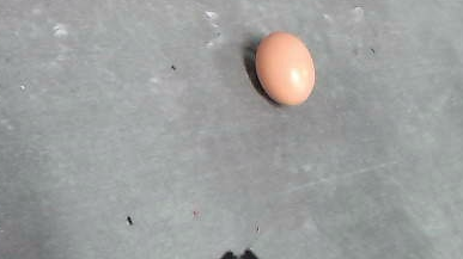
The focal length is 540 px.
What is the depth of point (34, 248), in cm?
29.1
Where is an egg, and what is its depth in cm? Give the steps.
Pixel: (286, 69)
Opposite edges: (273, 32), (297, 104)
Apparent span = √((297 - 273)² + (104 - 32)²) = 76 px
Physical span ≈ 5.9 cm
Distance = focal length · physical span / apparent span = 540 · 5.9 / 76 = 41.9 cm
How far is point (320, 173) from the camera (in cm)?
41.4
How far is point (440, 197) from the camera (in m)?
0.467
